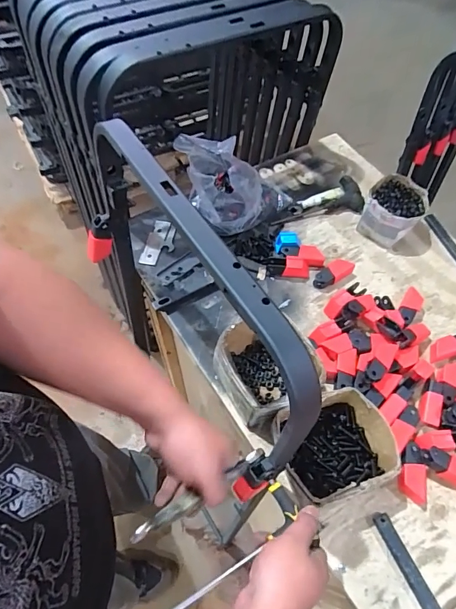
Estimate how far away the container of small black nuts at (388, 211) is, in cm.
85.5
